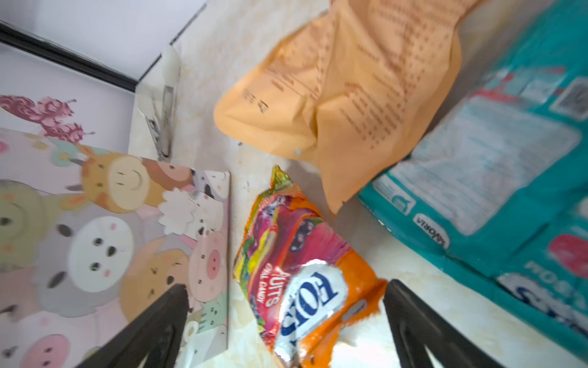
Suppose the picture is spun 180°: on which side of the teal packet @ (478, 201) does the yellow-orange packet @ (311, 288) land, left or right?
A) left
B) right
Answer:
B) right
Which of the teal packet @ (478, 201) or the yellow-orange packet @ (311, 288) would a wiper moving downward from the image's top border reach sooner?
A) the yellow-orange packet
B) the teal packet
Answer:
B) the teal packet
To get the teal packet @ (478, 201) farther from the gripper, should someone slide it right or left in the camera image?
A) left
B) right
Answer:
B) right
